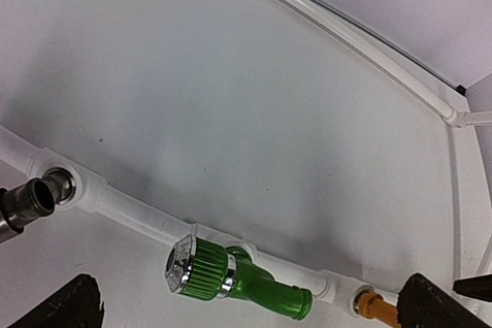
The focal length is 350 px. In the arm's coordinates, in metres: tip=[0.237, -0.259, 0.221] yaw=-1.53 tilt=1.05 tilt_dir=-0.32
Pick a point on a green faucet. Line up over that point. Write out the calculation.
Green faucet: at (203, 269)
Spot straight below the gripper: (116, 287)
Offset right in the picture ≈ 0.028 m
Offset up in the picture ≈ 0.016 m
Picture right, in the arm's axes = (cos(yaw), sin(yaw)) = (cos(-1.53), sin(-1.53)) = (0.041, -0.999)
Picture up, in the arm's axes = (-sin(yaw), cos(yaw)) = (0.999, 0.041)
Move = offset right · picture right + offset up · picture up = 0.028 · (0.041, -0.999) + 0.016 · (0.999, 0.041) = (0.017, -0.027) m
Target = tip + move = (0.237, -0.259) + (0.017, -0.027) = (0.254, -0.286) m
Distance to move = √(0.017² + (-0.027)²) = 0.032 m
Already lined up (within 0.02 m)? 0.032 ≥ 0.02, so no
